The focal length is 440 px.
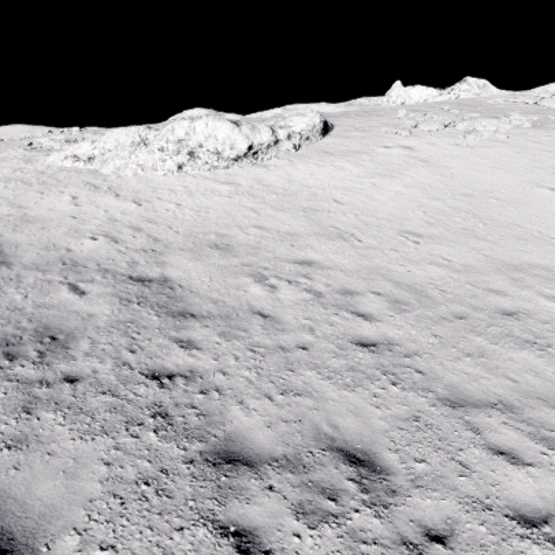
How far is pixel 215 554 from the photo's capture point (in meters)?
5.15

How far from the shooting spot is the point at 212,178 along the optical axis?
2079 cm

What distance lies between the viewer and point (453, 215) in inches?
640

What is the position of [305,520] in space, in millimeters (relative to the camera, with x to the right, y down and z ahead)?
(366, 2851, 5608)

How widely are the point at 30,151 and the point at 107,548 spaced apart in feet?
91.4

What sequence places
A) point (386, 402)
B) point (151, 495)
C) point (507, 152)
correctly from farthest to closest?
point (507, 152) → point (386, 402) → point (151, 495)

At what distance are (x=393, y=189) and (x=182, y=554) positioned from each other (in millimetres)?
16504

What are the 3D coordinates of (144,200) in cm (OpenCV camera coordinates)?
(-542, -329, 1817)

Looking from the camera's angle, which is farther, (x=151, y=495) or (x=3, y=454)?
(x=3, y=454)

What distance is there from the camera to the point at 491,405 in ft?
25.6

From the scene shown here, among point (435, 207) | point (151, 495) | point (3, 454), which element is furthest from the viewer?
point (435, 207)

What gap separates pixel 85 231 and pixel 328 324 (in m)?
9.20

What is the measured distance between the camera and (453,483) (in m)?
6.23

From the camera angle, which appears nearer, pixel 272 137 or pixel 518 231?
pixel 518 231

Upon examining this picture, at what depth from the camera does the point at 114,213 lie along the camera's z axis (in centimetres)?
1656

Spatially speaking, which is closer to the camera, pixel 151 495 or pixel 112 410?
pixel 151 495

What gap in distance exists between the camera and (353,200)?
1781 centimetres

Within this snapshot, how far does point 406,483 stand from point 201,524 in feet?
8.92

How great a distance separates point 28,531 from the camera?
5.27m

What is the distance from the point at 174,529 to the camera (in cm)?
538

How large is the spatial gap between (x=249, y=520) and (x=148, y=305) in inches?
229

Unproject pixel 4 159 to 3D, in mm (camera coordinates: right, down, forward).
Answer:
(-15484, -6934, 25526)

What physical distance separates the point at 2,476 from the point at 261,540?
3255mm
